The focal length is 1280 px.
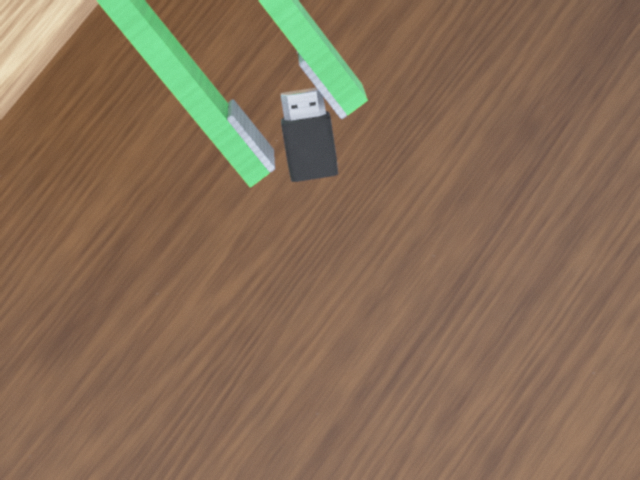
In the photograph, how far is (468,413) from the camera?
1382 millimetres

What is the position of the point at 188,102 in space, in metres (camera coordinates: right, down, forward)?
(-0.043, -0.045, 0.417)

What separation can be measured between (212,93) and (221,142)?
18mm

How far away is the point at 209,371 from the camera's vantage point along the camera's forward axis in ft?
4.50

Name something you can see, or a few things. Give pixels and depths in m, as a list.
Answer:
- plug (308, 136): 0.429 m

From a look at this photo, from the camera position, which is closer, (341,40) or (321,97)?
(321,97)

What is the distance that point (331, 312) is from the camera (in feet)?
4.57

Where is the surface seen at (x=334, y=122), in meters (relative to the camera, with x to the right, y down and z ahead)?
(0.016, -0.132, 1.437)

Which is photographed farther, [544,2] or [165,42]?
[544,2]

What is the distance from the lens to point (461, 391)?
4.548ft

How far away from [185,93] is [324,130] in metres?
0.05

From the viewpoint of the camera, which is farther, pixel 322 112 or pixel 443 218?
pixel 443 218

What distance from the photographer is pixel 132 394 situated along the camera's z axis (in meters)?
1.36

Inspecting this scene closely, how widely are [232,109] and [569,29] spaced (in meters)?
1.11

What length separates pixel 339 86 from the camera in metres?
0.42

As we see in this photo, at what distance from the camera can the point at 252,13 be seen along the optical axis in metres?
1.46

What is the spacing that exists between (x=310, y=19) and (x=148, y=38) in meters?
0.05

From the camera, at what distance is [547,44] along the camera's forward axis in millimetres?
1472
